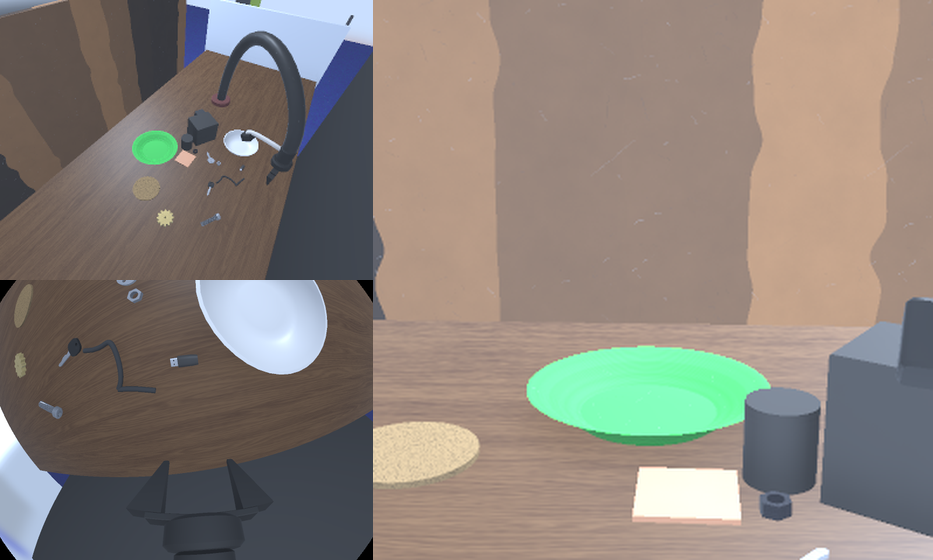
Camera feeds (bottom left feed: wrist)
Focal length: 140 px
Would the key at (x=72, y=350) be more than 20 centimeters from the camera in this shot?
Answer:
nope
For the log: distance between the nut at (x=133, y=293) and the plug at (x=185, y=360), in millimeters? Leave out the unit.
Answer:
88
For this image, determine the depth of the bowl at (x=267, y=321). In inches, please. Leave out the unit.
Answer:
3.6
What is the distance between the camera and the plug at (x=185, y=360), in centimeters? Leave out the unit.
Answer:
11.6
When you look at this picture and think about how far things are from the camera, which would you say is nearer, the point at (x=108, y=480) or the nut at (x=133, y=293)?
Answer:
nut at (x=133, y=293)
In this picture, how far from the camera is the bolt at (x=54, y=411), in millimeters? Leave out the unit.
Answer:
141
